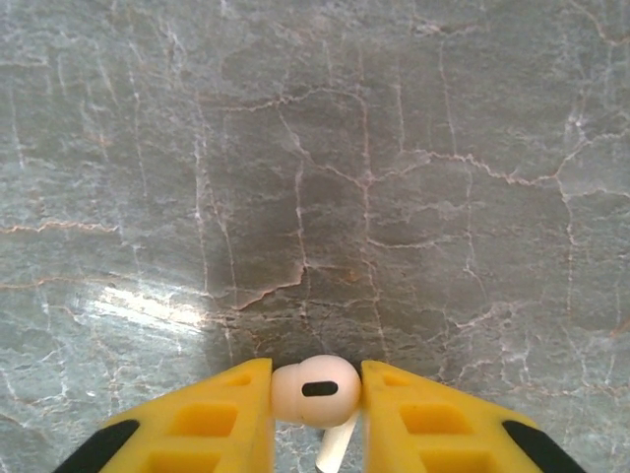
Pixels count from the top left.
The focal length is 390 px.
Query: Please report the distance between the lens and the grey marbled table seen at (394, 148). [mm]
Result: ~79 millimetres
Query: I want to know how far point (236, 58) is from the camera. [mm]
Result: ~74 millimetres
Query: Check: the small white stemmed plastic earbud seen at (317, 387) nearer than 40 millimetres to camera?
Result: no
